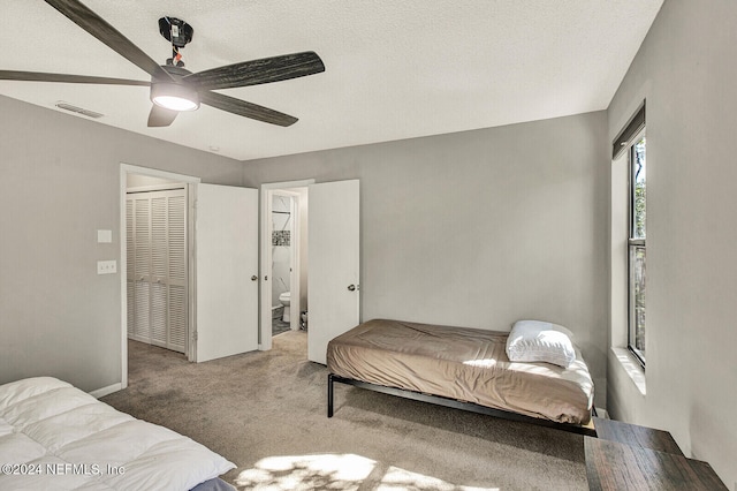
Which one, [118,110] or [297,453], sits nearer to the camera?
[297,453]

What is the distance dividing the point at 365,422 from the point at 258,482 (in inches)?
37.3

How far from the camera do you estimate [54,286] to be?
9.57 ft

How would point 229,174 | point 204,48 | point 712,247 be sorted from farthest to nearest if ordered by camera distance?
point 229,174, point 204,48, point 712,247

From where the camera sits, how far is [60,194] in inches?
116

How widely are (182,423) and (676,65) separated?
3695mm

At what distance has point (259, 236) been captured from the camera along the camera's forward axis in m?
4.57

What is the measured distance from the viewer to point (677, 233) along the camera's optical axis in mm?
1430

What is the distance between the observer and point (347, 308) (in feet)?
12.8

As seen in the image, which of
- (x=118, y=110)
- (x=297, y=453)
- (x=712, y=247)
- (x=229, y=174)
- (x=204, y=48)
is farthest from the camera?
(x=229, y=174)

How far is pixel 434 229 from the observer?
352cm

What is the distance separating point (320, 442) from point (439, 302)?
1.69m

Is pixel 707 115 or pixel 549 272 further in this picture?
pixel 549 272

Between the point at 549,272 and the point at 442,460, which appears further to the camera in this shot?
the point at 549,272

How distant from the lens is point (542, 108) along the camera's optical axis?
2.82 metres

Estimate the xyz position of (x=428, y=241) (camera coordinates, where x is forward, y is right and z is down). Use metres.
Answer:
(3.54, 0.62, -0.04)

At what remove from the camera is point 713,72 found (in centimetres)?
114

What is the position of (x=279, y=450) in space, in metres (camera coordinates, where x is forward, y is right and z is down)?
(2.36, -0.61, 1.40)

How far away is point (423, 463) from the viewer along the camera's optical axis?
2.22 meters

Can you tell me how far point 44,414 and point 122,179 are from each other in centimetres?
242

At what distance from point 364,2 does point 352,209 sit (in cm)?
241

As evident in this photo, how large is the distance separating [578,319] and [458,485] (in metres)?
1.74

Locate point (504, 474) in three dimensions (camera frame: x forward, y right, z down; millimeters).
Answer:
(2119, 838, 1404)
